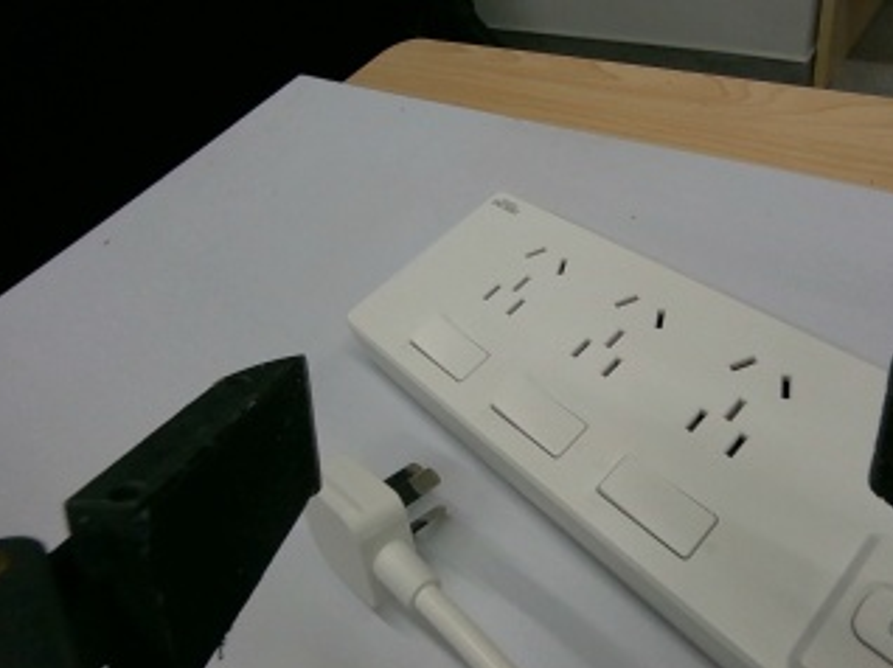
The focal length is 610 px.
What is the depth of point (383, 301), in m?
0.231
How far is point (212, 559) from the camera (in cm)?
6.7
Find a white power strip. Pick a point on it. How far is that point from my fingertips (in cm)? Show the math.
Where the fingertips would meet: at (586, 372), depth ≈ 11.2 cm
White power strip: at (672, 416), depth ≈ 17.2 cm
Forward = object depth - fingertip depth = 17.2 - 11.2 = 6.0 cm
Right of the fingertips ≈ 2.9 cm
Down from the fingertips ≈ 1.6 cm
Straight-line distance = sqrt(forward^2 + right^2 + down^2) = sqrt(6.0^2 + 2.9^2 + 1.6^2) = 6.9 cm
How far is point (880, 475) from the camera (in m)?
0.093
